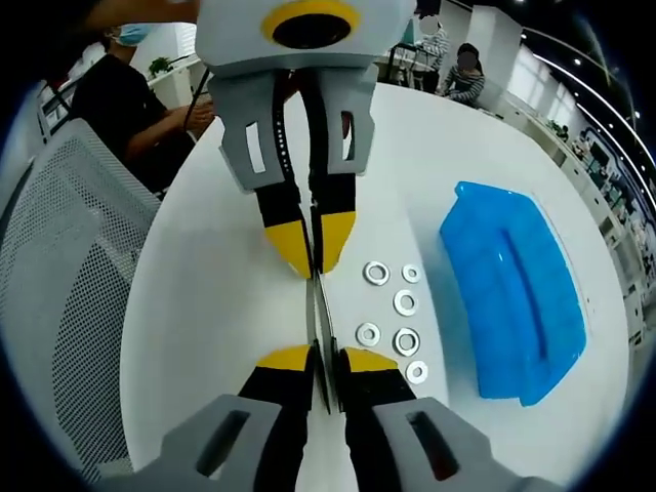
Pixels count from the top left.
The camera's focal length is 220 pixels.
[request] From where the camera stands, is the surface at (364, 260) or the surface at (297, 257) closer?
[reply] The surface at (297, 257).
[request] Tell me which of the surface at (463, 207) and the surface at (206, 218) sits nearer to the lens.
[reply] The surface at (463, 207).
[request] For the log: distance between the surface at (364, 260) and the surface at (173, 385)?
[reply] 6.5 inches.
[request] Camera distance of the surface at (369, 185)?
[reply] 8.0 inches.
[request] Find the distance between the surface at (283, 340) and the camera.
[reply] 4.8 inches.
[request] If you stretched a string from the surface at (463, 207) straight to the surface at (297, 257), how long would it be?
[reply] 4.9 inches.
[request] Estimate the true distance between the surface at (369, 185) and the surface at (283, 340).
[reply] 6.2 inches.
